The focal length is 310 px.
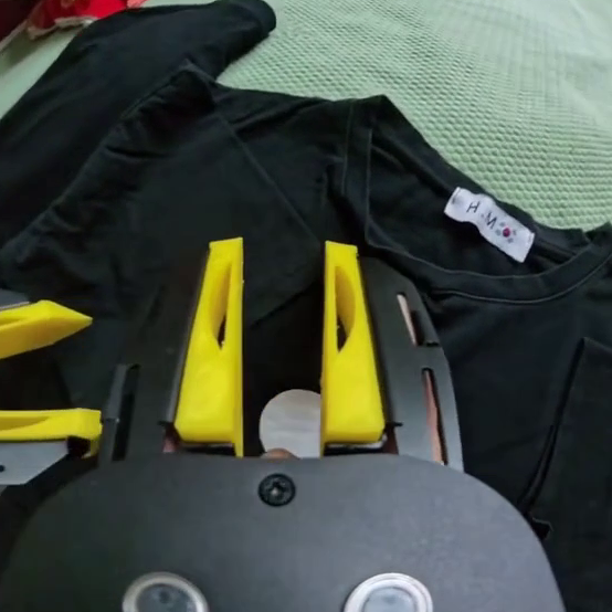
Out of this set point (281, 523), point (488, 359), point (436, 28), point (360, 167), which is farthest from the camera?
point (436, 28)

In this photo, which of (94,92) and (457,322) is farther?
(94,92)

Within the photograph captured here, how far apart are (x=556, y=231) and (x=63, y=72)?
482mm

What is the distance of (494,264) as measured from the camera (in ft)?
0.54

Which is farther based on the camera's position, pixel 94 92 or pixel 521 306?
pixel 94 92

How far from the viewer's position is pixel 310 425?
0.530ft

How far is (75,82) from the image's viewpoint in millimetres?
203

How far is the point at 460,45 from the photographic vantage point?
0.660 ft

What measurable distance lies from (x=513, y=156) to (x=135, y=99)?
29.1 cm

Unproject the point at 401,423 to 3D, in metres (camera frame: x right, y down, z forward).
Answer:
(0.022, 0.027, 0.067)

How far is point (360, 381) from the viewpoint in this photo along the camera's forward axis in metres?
0.07

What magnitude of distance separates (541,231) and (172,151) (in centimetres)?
26.0

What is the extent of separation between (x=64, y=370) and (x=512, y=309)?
0.28 metres

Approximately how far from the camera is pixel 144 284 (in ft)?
0.60

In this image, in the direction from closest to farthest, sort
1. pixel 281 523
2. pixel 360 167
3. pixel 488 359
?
1. pixel 281 523
2. pixel 488 359
3. pixel 360 167

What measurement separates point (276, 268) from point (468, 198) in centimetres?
12.6

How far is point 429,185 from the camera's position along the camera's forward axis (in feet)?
0.58

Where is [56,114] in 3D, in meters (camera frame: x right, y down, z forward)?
(-0.238, -0.173, 0.197)

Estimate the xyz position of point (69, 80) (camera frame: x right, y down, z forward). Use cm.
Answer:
(-24.8, -22.5, 20.5)

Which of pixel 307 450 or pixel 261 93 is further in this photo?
pixel 261 93

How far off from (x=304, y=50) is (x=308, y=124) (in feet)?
0.34

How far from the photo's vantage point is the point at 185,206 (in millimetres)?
187

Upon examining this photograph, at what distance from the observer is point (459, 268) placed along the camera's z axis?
167 mm
